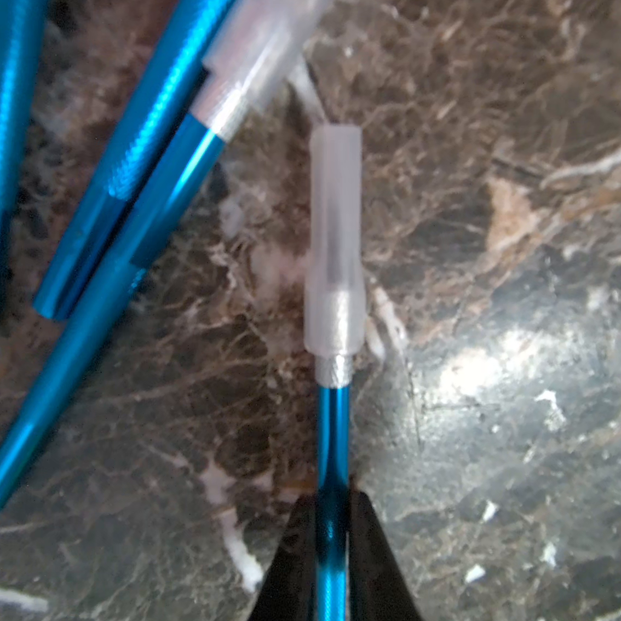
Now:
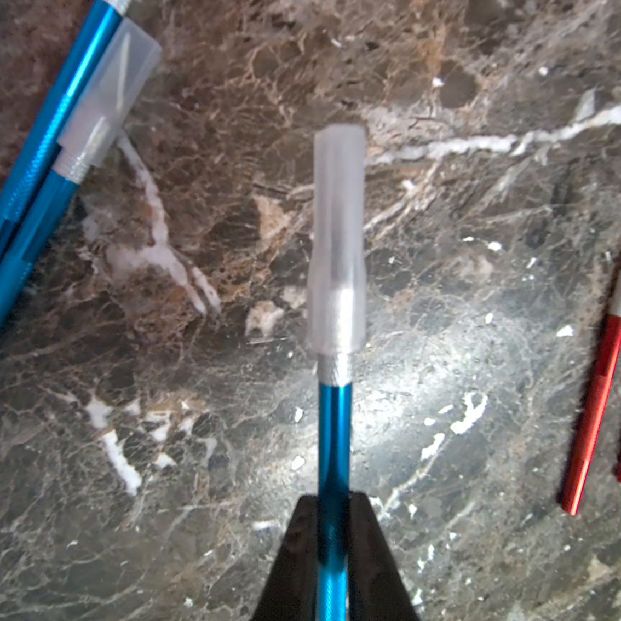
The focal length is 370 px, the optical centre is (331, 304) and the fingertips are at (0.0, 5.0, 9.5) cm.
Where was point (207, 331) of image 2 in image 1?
[381, 385]
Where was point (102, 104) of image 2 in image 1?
out of view
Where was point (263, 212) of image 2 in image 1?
[499, 207]
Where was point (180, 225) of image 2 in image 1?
[368, 220]
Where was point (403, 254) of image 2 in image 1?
out of view
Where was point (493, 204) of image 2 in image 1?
out of view
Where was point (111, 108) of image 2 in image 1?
[299, 4]
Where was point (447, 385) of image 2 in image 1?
out of view
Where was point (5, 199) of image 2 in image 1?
[112, 162]
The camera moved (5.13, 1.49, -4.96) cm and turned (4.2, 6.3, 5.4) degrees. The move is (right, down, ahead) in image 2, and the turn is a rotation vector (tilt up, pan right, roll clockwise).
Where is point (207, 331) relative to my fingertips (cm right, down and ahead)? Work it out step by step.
Same point in image 1: (381, 385)
Lens distortion: small
Without the rotation = (381, 385) rotated by (-4.2, -6.3, -5.4) degrees = (349, 410)
Parallax in x = 349 - 207 = 142 px
Pixels from centre = 349 - 331 = 18 px
Depth = (focal length × move right - pixels from centre × move ahead) / parallax = (370 × 5.13 - 18 × (-4.96)) / 142 = (1898.1 - (-89.28)) / 142 = 1987.38 / 142 = 14.0 cm
Right of the camera = (x - centre x) × depth / focal length = (207 - 331) × 14.0 / 370 = -4.7 cm
Down from the camera = (y - centre y) × depth / focal length = (331 - 304) × 14.0 / 370 = 1.0 cm
Offset = (right, down, depth) - fingertips = (-4.7, 1.0, 14.0) - (0.0, 5.0, 9.5) = (-4.7, -4.0, 4.5) cm
If I closed now, would that point be between the fingertips? no
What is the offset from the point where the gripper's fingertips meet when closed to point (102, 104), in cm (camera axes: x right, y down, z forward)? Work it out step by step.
Same point in image 1: out of view, so can't triangulate
Estimated depth ≈ 11.3 cm
Right of the camera ≈ -7.0 cm
Down from the camera ≈ -5.7 cm
Offset = (right, down, depth) - fingertips = (-7.0, -5.7, 11.3) - (0.0, 5.0, 9.5) = (-7.0, -10.7, 1.8) cm
If I closed now, would that point be between the fingertips? no
